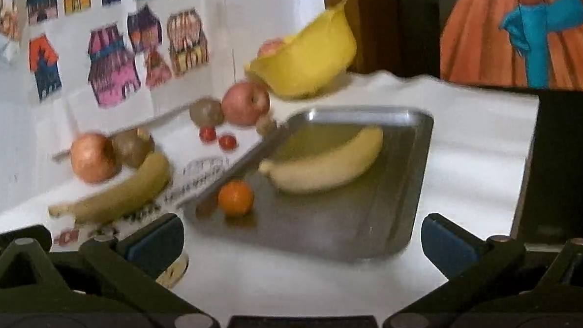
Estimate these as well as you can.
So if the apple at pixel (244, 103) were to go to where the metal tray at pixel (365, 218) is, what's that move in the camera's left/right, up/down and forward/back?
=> right: 13.9 cm, down: 11.6 cm and back: 21.3 cm
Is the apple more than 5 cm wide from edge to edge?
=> yes
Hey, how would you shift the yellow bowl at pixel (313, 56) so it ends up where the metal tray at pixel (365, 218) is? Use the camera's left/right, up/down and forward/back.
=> right: 3.8 cm, down: 19.3 cm and back: 25.8 cm
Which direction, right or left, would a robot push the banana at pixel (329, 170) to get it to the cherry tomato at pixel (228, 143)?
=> left
